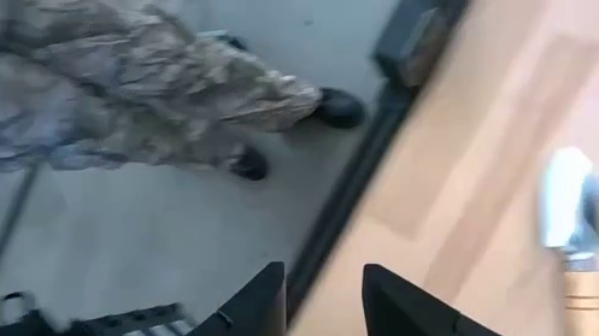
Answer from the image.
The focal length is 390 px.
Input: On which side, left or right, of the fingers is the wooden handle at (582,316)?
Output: I'd say right.
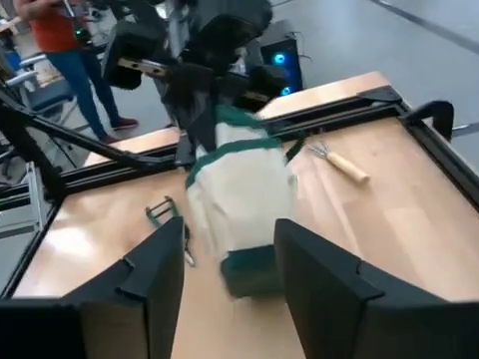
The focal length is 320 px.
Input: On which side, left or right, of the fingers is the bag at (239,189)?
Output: I'd say right.
